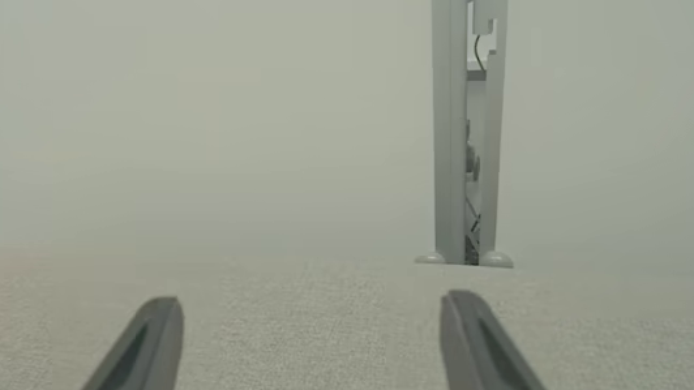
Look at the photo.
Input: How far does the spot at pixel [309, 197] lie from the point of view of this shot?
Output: approx. 0.755 meters
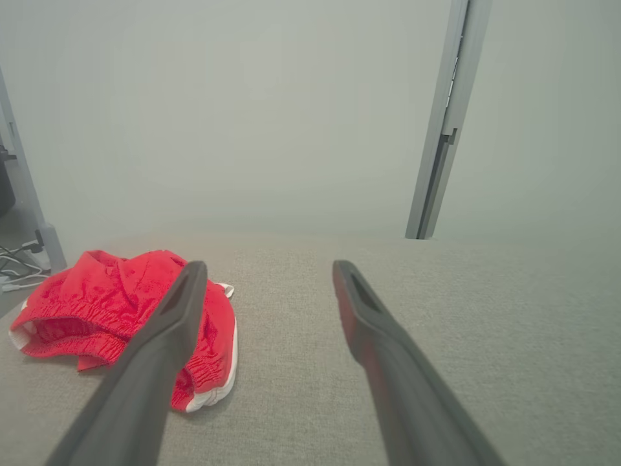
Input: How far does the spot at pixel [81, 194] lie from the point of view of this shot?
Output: approx. 0.723 meters
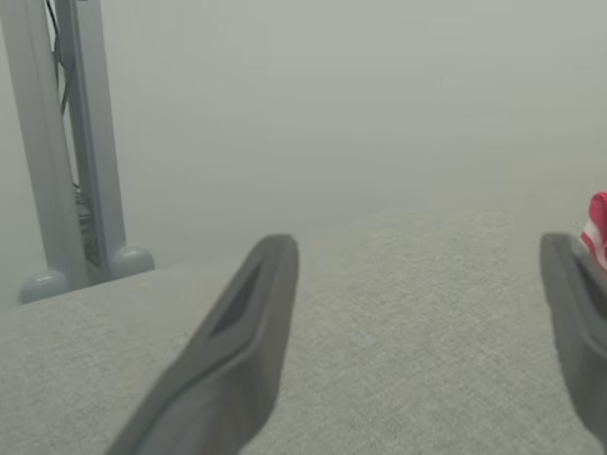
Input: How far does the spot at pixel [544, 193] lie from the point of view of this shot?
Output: approx. 0.423 meters
